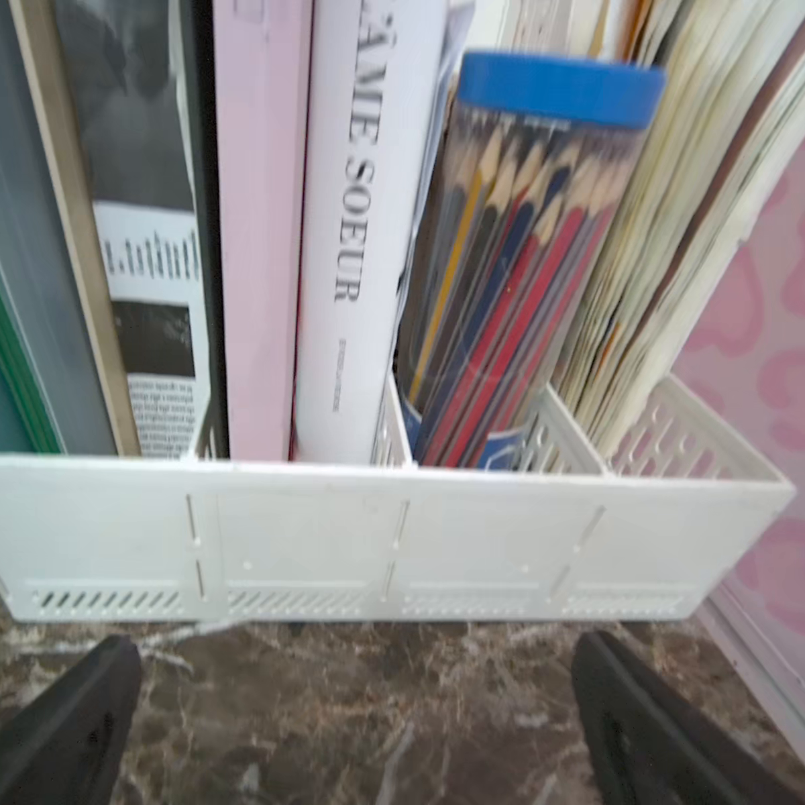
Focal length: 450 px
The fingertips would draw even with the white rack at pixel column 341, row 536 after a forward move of 7.8 centimeters.
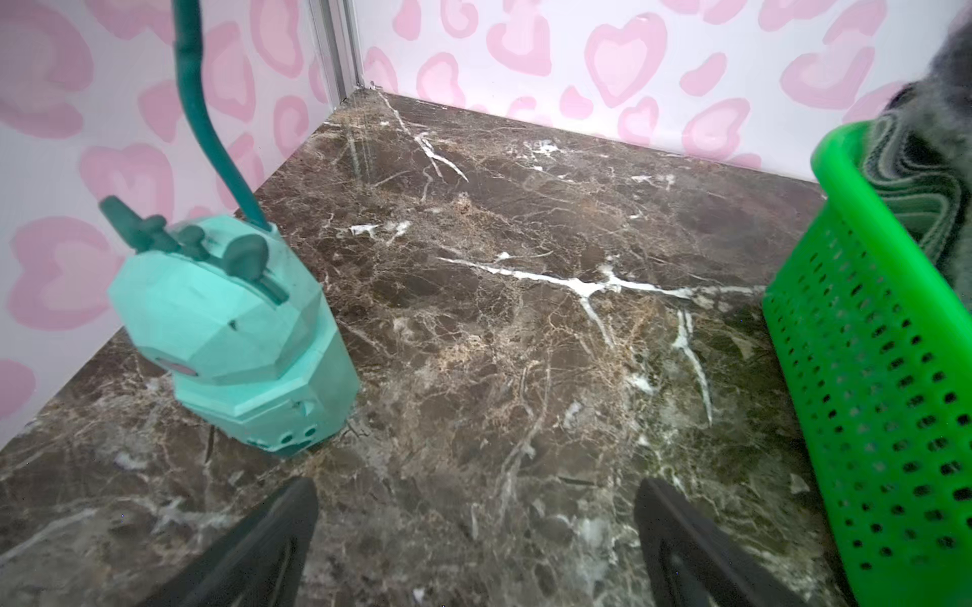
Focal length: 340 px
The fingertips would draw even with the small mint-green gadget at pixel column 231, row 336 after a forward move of 2.3 centimeters.
